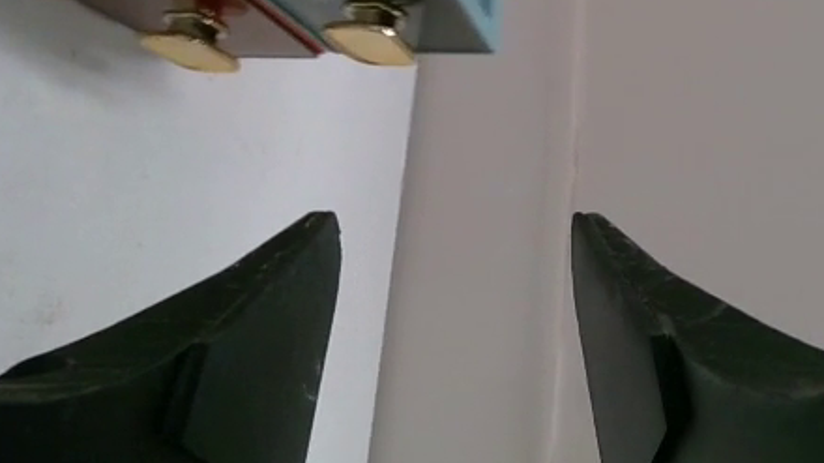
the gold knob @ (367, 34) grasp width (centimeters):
2.5
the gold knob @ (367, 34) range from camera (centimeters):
24.7
